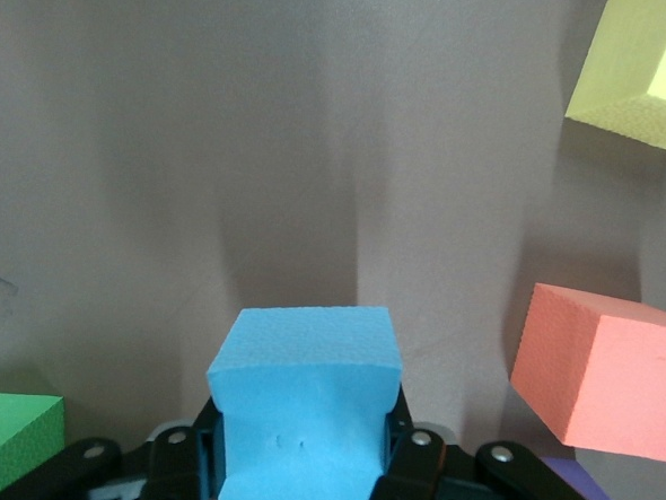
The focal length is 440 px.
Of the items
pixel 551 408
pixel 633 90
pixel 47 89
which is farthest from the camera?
pixel 47 89

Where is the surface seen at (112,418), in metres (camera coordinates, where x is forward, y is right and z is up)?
(0.248, -0.125, -0.096)

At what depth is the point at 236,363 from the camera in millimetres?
128

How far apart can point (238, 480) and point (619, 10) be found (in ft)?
0.829

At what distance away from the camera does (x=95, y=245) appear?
233 millimetres

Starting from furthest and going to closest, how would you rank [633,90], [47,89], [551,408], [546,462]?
[546,462] → [47,89] → [551,408] → [633,90]

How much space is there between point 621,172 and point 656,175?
0.019 m

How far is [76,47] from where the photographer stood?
0.715ft

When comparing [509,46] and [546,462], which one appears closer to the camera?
[509,46]

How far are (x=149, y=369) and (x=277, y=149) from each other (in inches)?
5.53

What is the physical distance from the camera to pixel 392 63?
0.218m

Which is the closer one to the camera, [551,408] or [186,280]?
[551,408]

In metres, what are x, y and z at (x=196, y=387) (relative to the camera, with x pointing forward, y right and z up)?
(0.245, -0.076, -0.077)

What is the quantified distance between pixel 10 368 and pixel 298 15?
0.246 m

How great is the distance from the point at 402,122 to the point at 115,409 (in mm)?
223

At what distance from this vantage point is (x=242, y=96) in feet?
0.725

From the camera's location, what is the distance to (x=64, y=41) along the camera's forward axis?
217mm

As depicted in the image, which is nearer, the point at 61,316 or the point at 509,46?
the point at 509,46

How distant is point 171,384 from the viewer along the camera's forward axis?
245 millimetres

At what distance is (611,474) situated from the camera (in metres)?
0.253

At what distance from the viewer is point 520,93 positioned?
0.220m

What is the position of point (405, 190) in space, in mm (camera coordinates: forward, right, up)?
(228, 38, 31)

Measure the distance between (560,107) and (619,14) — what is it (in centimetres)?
4.5
